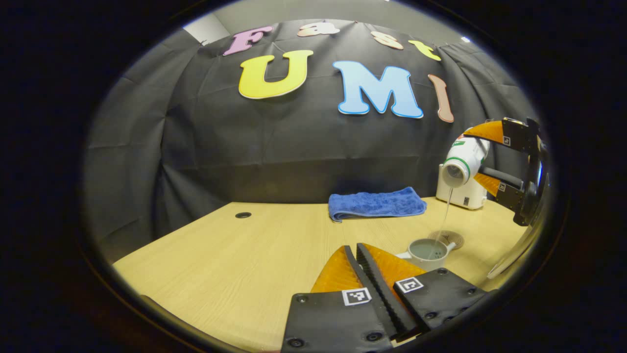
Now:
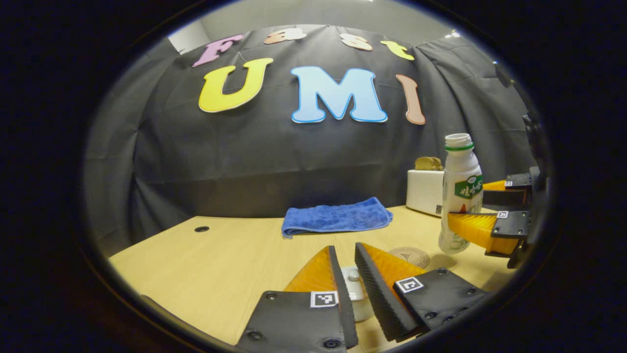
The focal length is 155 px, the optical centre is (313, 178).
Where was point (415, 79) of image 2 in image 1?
[444, 80]
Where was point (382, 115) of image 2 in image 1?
[419, 112]
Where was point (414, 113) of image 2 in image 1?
[444, 111]
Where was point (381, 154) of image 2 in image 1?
[417, 148]
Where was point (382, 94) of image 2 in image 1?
[417, 92]
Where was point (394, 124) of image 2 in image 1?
[428, 120]
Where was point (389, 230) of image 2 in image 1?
[425, 217]
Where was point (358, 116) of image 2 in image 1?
[398, 111]
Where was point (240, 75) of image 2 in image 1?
[281, 65]
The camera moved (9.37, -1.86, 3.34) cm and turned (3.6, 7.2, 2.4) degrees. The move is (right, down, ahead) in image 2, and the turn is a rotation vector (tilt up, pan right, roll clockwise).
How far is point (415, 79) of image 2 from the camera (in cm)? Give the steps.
Match in image 1: (444, 80)
Lens distortion: too large to triangulate
Estimated depth: about 56.6 cm
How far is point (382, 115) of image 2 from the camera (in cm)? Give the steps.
Match in image 1: (419, 112)
Lens distortion: too large to triangulate
Estimated depth: about 55.8 cm
